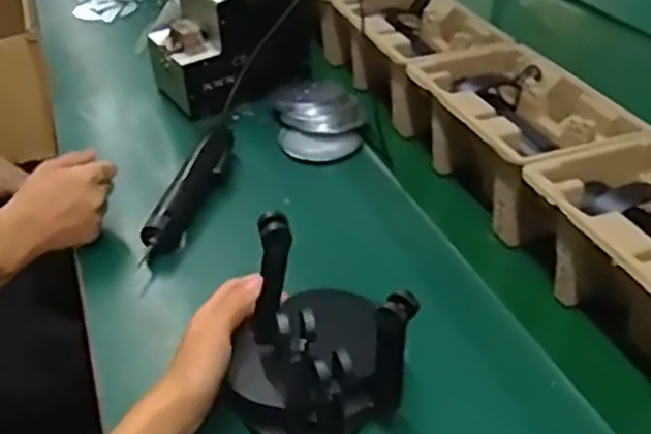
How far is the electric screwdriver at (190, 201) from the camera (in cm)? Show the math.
Edges: (228, 126), (141, 264)
True size across the line of sight ≈ 17.5 cm
Size in pixels = √((228 − 141)² + (264 − 126)²) = 163 px
Focal length ≈ 740 px
Depth = focal length × true size ÷ size in pixels = 740 × 17.5 ÷ 163 = 79.4 cm
